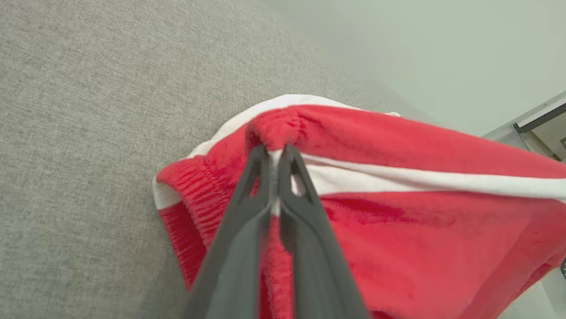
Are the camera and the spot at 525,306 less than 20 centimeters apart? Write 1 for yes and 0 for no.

0

